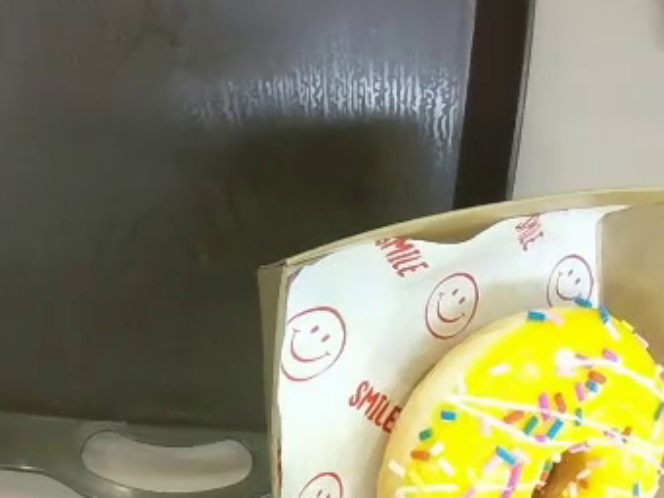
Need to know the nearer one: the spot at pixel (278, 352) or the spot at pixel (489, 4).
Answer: spot at pixel (278, 352)
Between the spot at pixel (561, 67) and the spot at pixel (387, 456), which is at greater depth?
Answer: spot at pixel (561, 67)
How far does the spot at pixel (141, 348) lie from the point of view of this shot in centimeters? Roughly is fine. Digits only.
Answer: 32
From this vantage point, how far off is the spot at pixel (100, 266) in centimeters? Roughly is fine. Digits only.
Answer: 31
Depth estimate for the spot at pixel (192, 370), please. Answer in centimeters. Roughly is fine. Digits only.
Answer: 33
